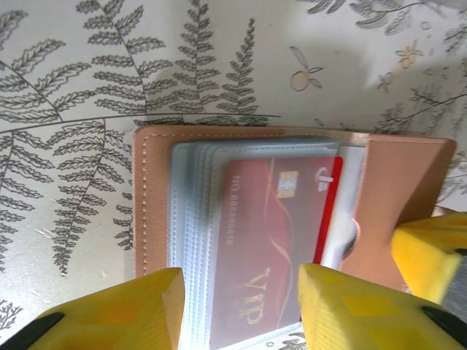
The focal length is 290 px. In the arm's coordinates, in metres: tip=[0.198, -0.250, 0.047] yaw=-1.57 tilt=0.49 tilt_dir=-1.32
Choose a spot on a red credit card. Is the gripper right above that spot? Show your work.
Red credit card: at (270, 240)
Going straight down, the gripper lands at: (223, 256)
Offset right in the picture ≈ 0.021 m
Offset up in the picture ≈ 0.001 m
Picture right, in the arm's axes = (cos(yaw), sin(yaw)) = (cos(-1.57), sin(-1.57)) = (0.001, -1.000)
Picture up, in the arm's axes = (-sin(yaw), cos(yaw)) = (1.000, 0.001)
Move = offset right * picture right + offset up * picture up = 0.021 * (0.001, -1.000) + 0.001 * (1.000, 0.001) = (0.001, -0.021) m
New position = tip + move = (0.198, -0.250) + (0.001, -0.021) = (0.199, -0.271) m
Distance to move = sqrt(0.001^2 + (-0.021)^2) = 0.021 m
Lined up (within 0.02 m)? 0.021 >= 0.02, so no
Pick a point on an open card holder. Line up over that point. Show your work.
Open card holder: at (149, 204)
Going straight down, the gripper lands at: (223, 256)
Offset right in the picture ≈ -0.021 m
Offset up in the picture ≈ 0.020 m
Picture right, in the arm's axes = (cos(yaw), sin(yaw)) = (cos(-1.57), sin(-1.57)) = (0.001, -1.000)
Picture up, in the arm's axes = (-sin(yaw), cos(yaw)) = (1.000, 0.001)
Move = offset right * picture right + offset up * picture up = -0.021 * (0.001, -1.000) + 0.020 * (1.000, 0.001) = (0.020, 0.021) m
New position = tip + move = (0.198, -0.250) + (0.020, 0.021) = (0.218, -0.229) m
Distance to move = sqrt(0.020^2 + 0.021^2) = 0.029 m
Lined up before the move (within 0.02 m)? 0.029 >= 0.02, so no
